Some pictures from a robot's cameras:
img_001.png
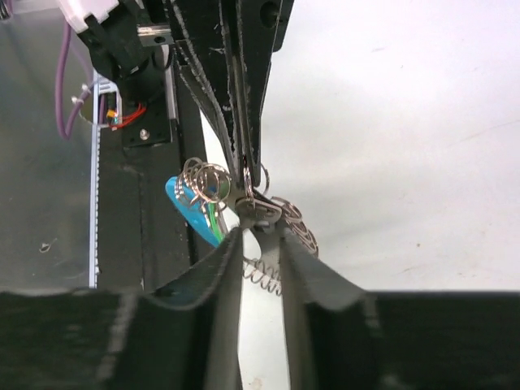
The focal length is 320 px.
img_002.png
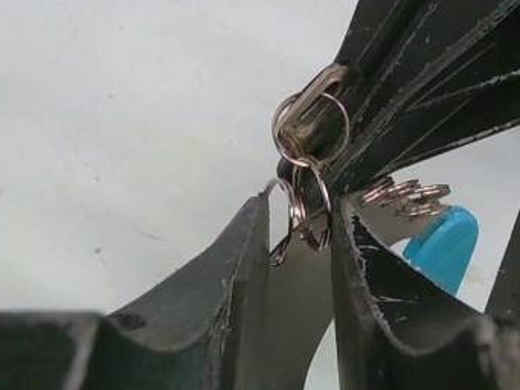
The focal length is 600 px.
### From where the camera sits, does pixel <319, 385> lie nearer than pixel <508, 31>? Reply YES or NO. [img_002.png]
NO

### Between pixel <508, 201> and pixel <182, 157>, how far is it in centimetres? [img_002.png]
24.8 cm

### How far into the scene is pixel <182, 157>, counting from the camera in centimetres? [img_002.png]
45.1 cm

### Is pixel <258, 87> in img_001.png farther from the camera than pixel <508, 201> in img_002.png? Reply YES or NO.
NO

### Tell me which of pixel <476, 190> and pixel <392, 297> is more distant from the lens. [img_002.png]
Pixel <476, 190>

